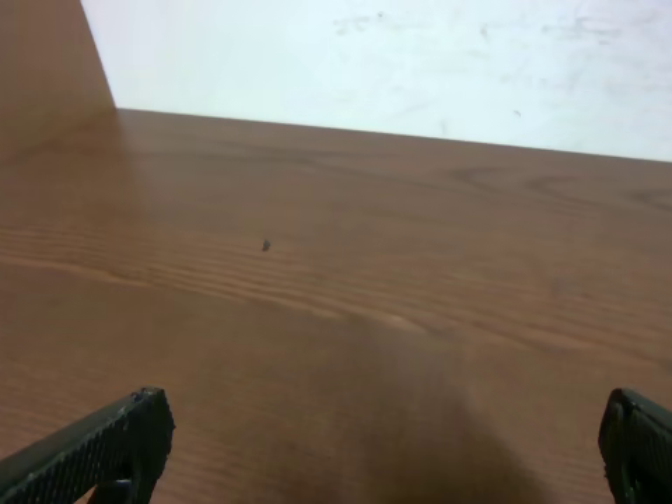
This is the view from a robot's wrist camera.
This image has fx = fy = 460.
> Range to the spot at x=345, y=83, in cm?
58.8 centimetres.
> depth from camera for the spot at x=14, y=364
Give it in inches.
12.6 inches.
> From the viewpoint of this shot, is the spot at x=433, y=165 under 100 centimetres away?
Yep.
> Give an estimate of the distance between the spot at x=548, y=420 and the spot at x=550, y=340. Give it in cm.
6.7 centimetres.
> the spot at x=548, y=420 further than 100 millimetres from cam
Yep.
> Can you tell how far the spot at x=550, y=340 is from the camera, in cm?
31.1 centimetres.
